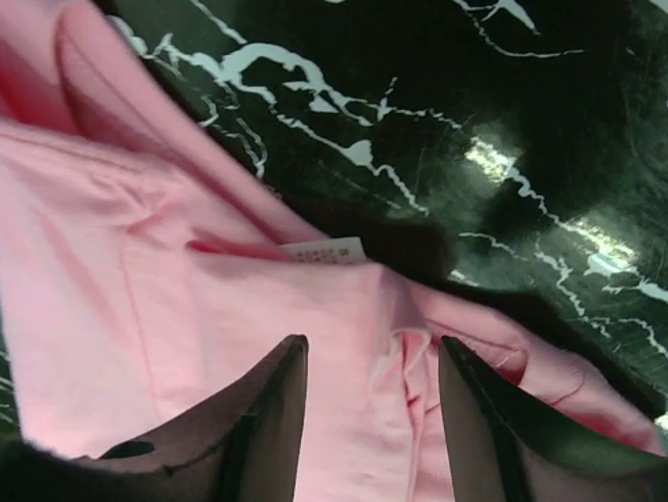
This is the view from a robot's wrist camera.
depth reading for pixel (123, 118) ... 16 cm
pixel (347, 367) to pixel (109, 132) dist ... 11 cm
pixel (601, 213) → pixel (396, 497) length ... 16 cm
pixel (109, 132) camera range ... 17 cm
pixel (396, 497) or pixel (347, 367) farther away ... pixel (396, 497)
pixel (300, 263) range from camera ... 16 cm
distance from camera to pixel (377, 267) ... 15 cm
